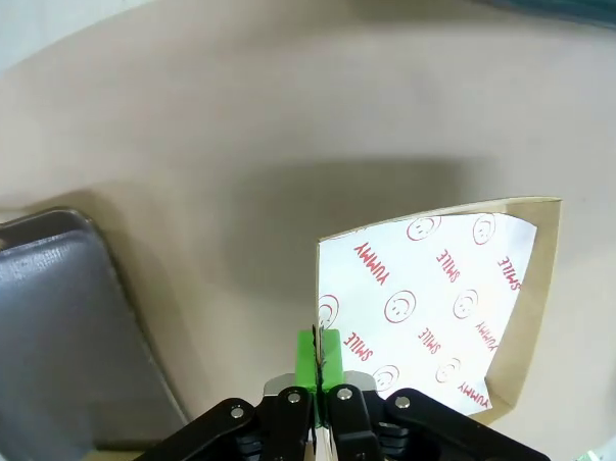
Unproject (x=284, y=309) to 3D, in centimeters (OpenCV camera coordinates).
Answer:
(-1.5, 5.1, 23.2)

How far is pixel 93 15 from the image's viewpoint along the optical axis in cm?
16.7

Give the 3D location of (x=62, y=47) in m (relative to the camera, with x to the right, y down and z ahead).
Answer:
(-0.149, -0.113, 0.170)

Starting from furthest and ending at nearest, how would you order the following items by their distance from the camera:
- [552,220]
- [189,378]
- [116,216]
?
[189,378] > [116,216] > [552,220]

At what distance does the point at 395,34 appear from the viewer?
18.4cm

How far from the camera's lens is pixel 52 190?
19.7 centimetres

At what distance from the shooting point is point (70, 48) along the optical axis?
0.17m

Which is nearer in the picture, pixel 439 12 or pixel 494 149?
pixel 439 12

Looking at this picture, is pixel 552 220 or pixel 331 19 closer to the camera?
pixel 552 220

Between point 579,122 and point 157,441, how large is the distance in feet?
1.37

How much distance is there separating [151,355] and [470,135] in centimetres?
25.7

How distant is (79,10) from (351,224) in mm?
217

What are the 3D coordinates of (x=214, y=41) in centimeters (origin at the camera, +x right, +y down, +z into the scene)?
(-5.1, -10.3, 17.9)

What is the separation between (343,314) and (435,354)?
57 millimetres

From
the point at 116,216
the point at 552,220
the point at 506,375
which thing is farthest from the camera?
the point at 116,216

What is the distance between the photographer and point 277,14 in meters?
0.18

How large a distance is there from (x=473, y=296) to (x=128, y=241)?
19.8 cm

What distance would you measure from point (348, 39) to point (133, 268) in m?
0.19

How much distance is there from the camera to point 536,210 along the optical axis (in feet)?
0.52

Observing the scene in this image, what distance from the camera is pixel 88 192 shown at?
0.20 metres

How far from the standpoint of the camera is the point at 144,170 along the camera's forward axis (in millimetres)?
199

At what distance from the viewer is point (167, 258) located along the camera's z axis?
0.22 m

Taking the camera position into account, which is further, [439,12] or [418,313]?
[439,12]
